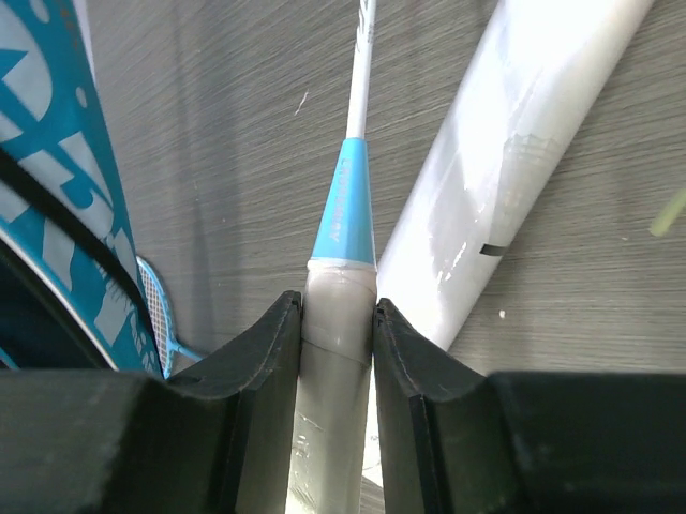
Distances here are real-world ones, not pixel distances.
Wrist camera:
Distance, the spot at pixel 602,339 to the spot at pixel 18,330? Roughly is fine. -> 402 millimetres
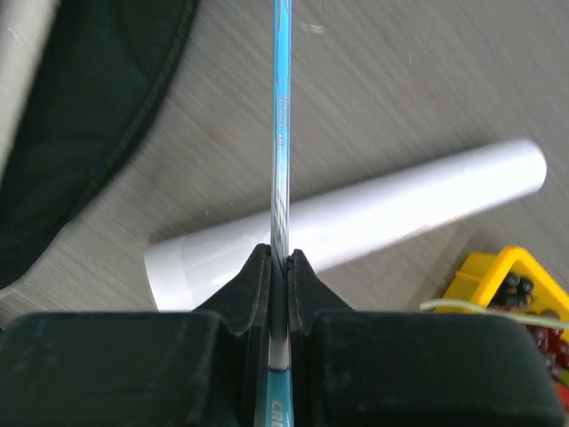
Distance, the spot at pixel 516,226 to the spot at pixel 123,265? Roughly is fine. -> 448 millimetres
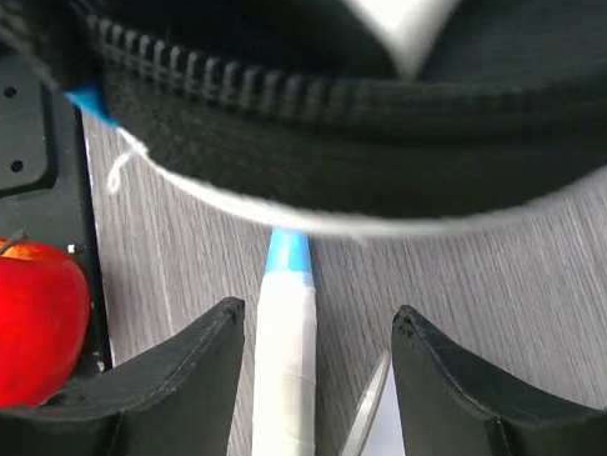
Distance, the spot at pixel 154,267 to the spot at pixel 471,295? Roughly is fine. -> 148 millimetres
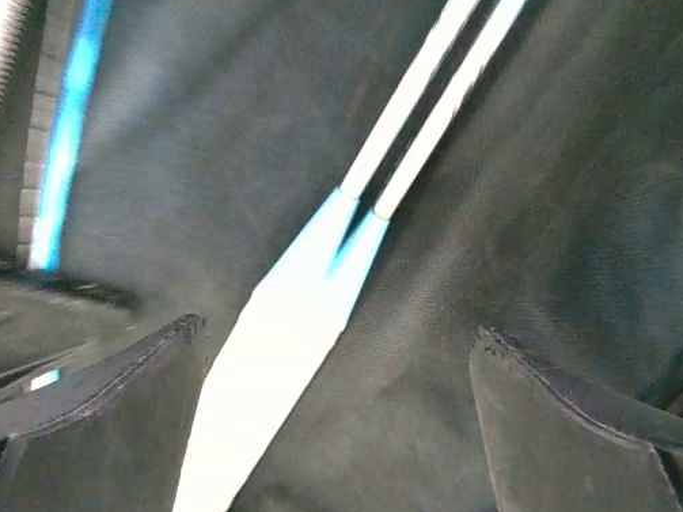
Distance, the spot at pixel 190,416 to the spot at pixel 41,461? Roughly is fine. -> 71 millimetres
